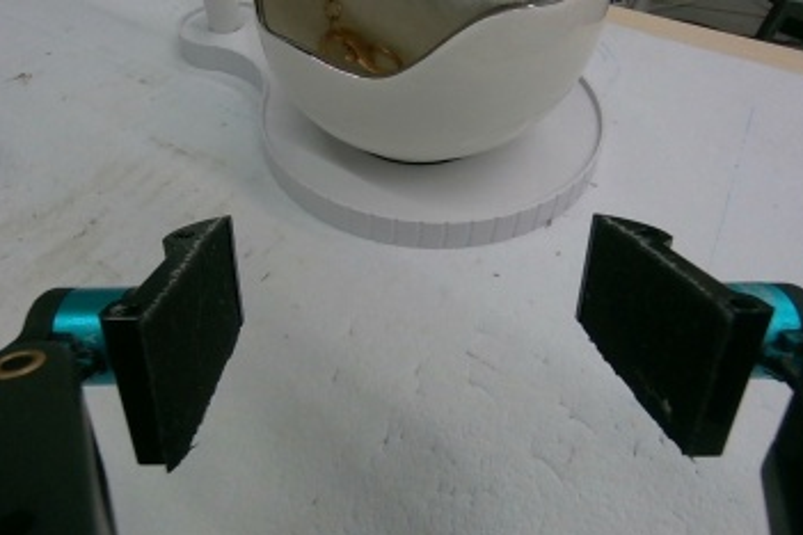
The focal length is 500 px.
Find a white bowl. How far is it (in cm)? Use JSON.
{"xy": [490, 72], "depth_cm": 15.7}
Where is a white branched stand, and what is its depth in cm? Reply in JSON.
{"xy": [472, 200], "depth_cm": 20.6}
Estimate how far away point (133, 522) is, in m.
0.143
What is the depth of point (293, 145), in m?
0.228
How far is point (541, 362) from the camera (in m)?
0.173
